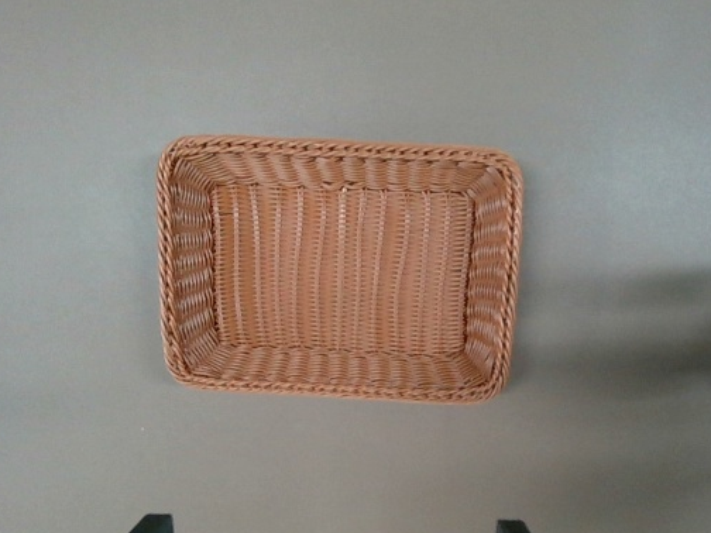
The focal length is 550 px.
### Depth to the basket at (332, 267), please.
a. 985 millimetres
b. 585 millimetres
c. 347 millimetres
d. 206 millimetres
b

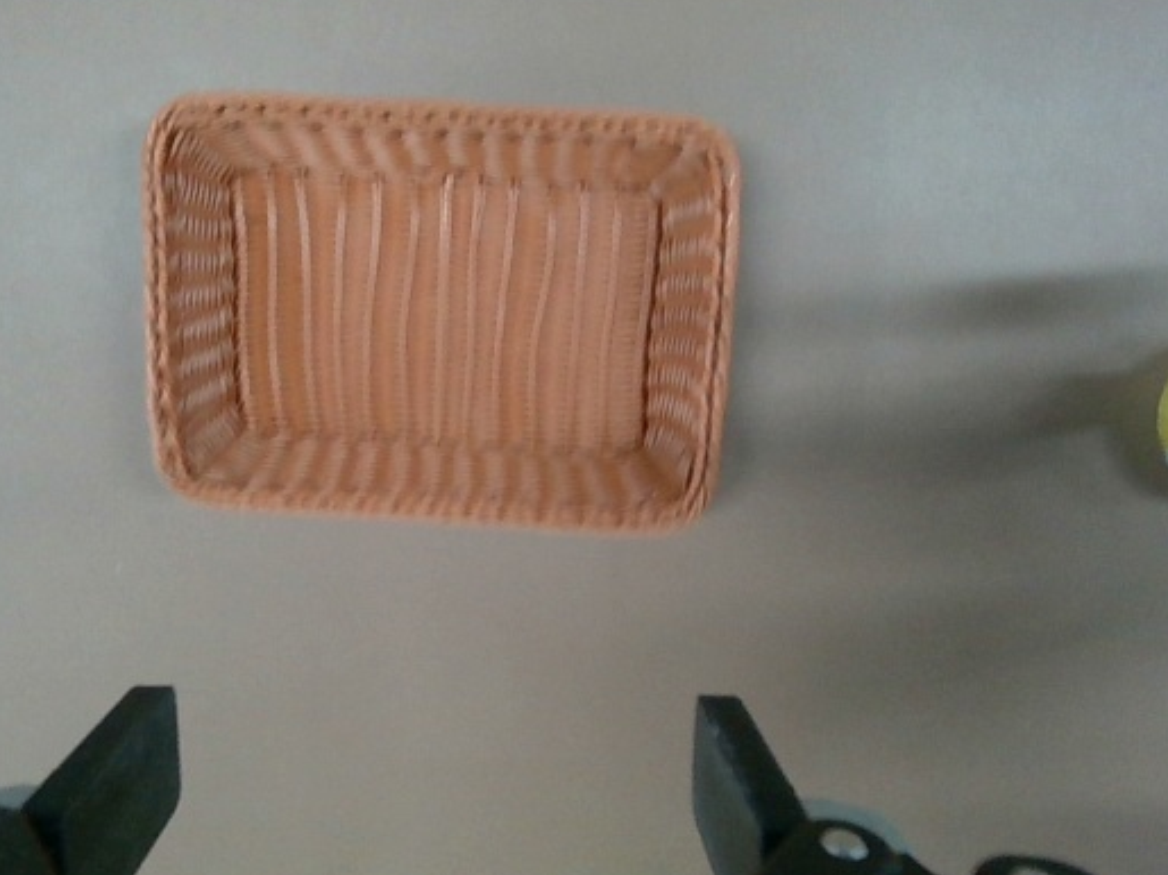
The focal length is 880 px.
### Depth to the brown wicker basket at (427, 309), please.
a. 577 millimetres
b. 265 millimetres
a

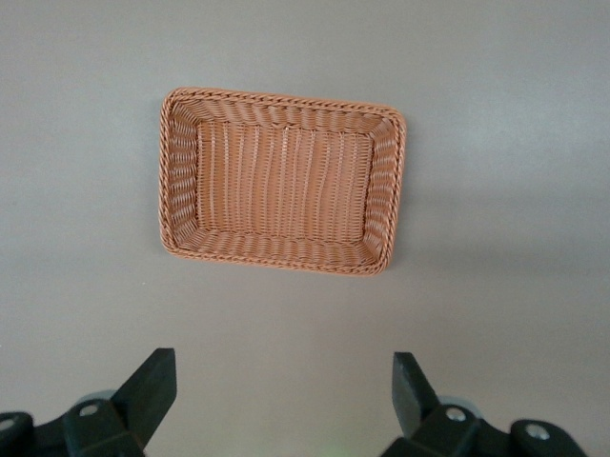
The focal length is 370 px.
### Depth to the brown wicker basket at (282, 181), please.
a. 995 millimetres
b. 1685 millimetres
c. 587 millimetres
c

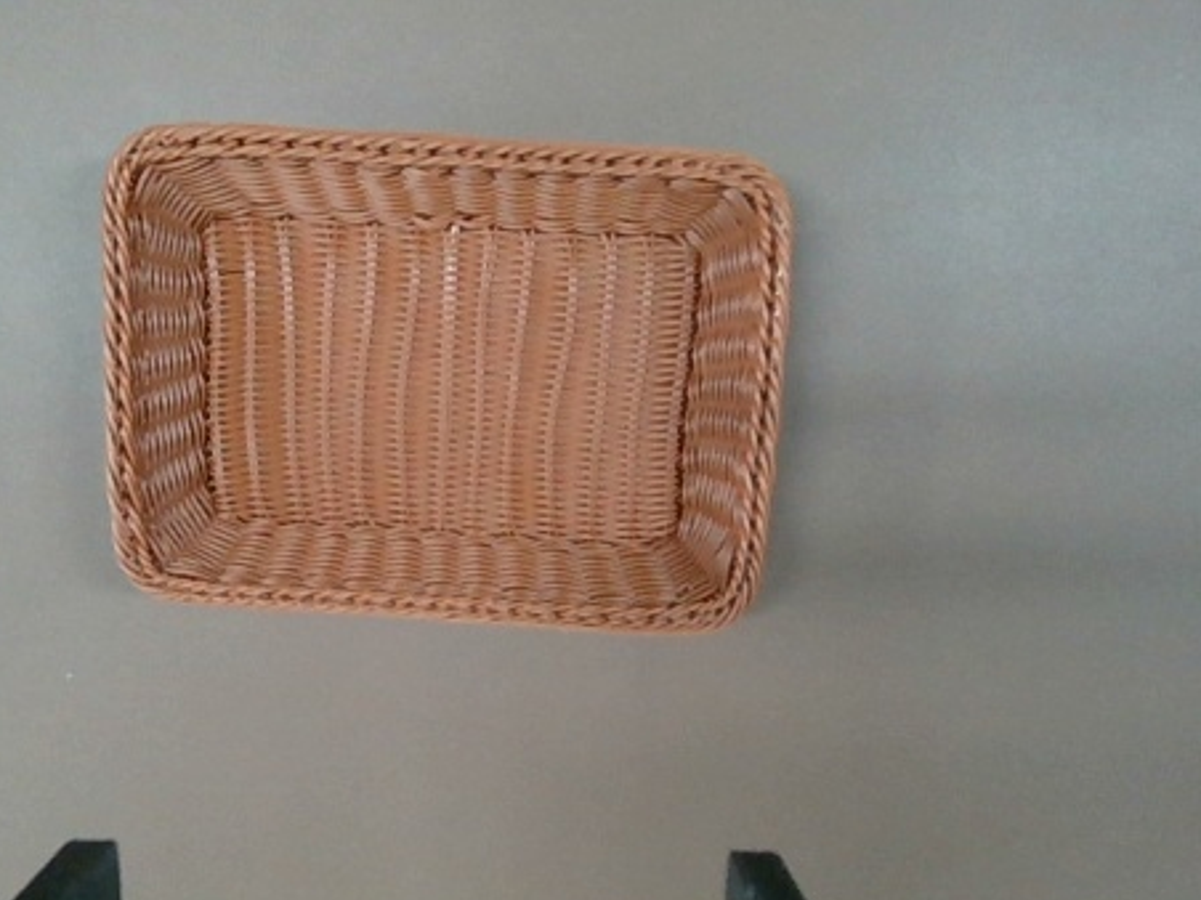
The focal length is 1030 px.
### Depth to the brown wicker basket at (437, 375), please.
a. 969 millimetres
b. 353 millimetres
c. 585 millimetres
c

